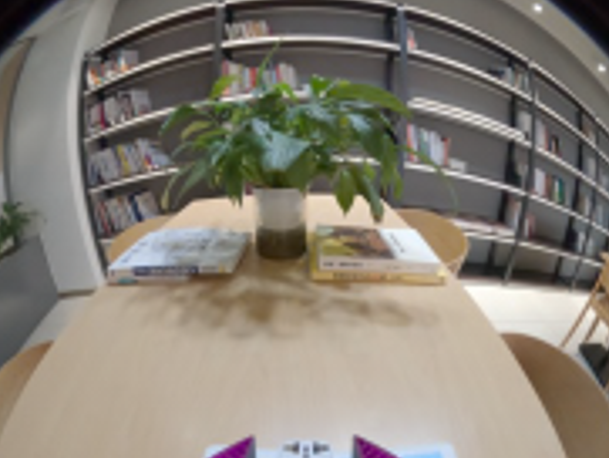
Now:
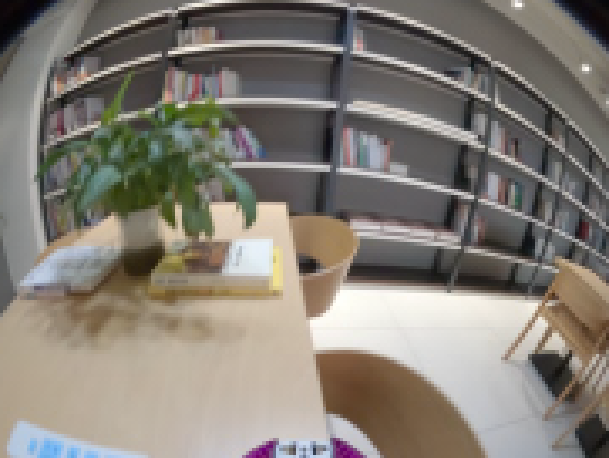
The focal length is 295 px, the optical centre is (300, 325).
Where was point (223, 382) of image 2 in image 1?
[448, 363]
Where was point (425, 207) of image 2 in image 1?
[480, 202]
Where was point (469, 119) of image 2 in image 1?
[513, 117]
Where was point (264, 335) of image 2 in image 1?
[455, 318]
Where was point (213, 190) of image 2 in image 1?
hidden
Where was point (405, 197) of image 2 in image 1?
[462, 192]
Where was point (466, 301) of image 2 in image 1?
[520, 294]
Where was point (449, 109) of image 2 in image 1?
[494, 107]
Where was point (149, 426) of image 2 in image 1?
[402, 415]
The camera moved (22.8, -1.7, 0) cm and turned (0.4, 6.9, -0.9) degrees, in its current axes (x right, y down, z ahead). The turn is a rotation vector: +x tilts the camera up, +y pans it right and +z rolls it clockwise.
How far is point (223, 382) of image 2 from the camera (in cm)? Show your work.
In image 1: (448, 363)
Lens distortion: too large to triangulate
Depth ≈ 33.8 cm
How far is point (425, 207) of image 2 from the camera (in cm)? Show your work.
In image 1: (480, 202)
Lens distortion: too large to triangulate
Depth ≈ 203.6 cm
